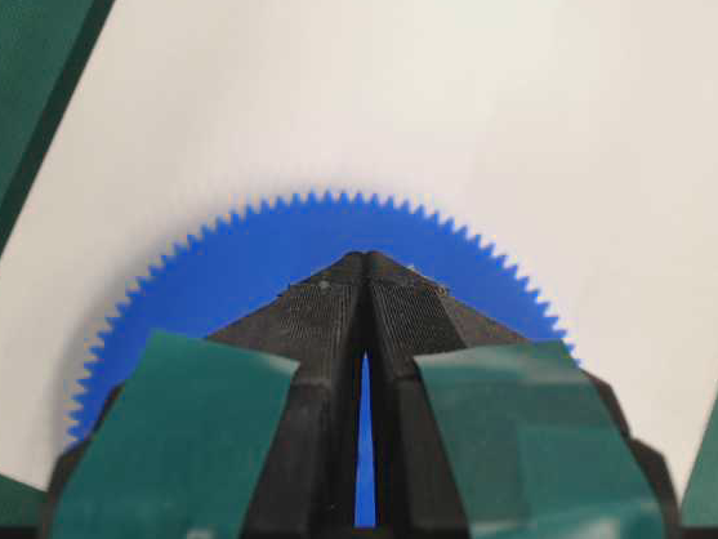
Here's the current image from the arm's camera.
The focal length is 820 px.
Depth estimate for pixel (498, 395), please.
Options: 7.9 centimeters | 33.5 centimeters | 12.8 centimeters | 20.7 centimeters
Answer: 7.9 centimeters
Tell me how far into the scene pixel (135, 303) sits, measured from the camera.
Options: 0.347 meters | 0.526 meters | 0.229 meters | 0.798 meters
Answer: 0.229 meters
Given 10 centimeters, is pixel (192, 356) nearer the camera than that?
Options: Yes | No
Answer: Yes
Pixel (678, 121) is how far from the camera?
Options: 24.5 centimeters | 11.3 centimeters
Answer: 24.5 centimeters
